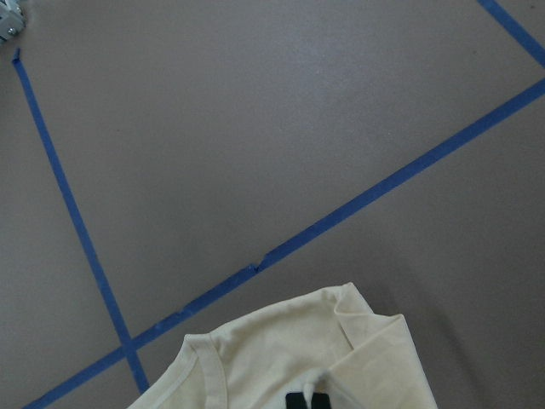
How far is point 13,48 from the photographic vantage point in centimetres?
44.7

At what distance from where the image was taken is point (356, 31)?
13.25 inches

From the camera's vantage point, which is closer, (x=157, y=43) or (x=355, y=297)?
(x=355, y=297)

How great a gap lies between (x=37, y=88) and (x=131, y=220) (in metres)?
0.202

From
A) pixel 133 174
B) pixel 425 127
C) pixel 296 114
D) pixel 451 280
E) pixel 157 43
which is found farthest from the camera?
pixel 157 43

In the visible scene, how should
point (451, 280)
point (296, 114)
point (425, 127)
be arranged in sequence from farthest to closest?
1. point (296, 114)
2. point (425, 127)
3. point (451, 280)

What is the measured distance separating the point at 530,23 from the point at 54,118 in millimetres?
440

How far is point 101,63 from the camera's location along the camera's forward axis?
40.7 cm

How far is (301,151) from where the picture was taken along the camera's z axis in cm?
32.6

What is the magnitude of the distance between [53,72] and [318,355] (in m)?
0.395

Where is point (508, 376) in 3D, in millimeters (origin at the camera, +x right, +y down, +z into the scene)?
(151, 111, 252)

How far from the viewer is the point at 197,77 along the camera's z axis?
1.217ft

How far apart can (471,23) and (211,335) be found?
1.046ft

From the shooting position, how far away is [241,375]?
29.4cm

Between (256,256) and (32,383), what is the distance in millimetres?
230

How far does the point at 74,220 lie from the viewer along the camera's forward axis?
1.219 ft

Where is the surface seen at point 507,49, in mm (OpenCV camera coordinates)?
(178, -117, 299)

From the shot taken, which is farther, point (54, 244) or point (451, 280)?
point (54, 244)

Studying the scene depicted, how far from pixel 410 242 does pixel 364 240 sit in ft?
0.109

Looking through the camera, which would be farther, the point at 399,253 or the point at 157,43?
the point at 157,43

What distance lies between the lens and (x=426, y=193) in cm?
29.1

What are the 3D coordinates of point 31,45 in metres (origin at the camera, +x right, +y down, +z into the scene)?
(-0.272, -0.178, 0.442)

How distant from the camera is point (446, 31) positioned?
315 mm
